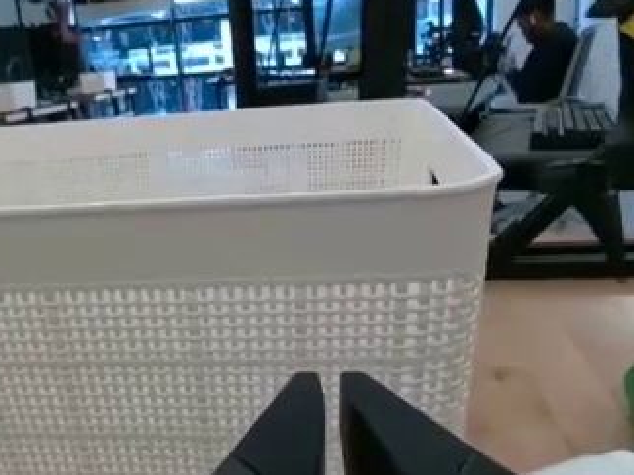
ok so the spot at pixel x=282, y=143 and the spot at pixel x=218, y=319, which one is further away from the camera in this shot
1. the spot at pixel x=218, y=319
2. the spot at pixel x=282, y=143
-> 2.
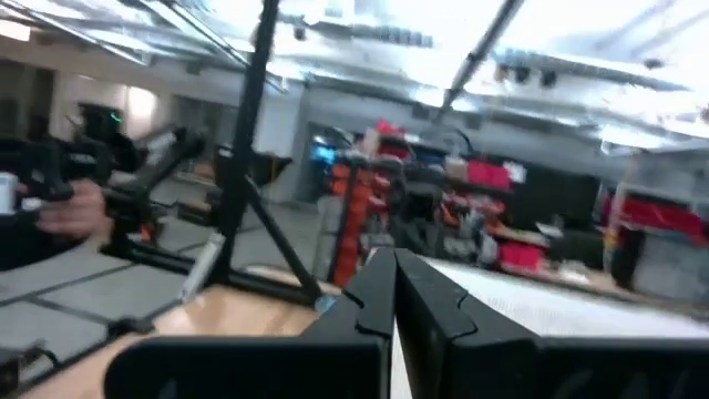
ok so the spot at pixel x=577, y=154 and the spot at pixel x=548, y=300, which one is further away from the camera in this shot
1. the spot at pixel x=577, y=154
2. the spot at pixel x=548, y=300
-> 1.
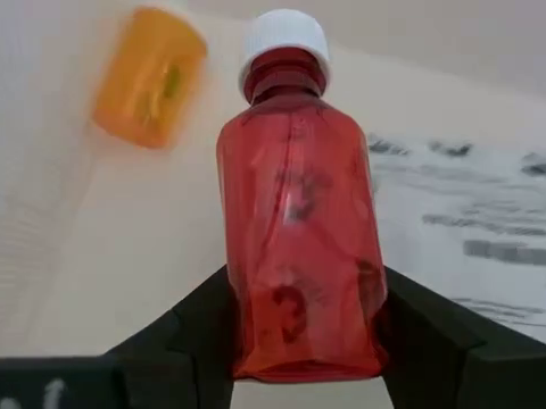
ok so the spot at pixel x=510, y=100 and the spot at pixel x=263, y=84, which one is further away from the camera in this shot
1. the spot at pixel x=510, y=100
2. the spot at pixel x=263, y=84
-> 1.
